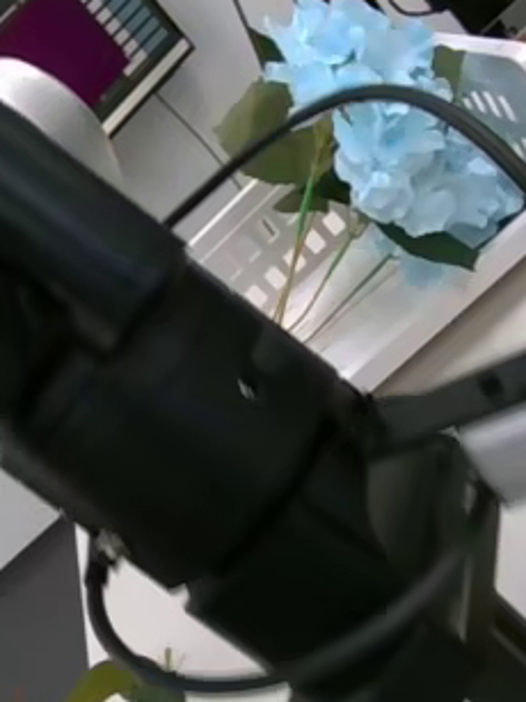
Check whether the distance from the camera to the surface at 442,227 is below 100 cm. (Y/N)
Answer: Y
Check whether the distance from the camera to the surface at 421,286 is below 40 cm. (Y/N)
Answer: N
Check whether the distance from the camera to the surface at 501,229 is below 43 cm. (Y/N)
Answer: N
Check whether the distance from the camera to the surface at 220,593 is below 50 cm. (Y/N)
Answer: Y
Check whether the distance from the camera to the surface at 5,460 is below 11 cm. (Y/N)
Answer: N
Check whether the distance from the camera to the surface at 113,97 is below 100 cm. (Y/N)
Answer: N
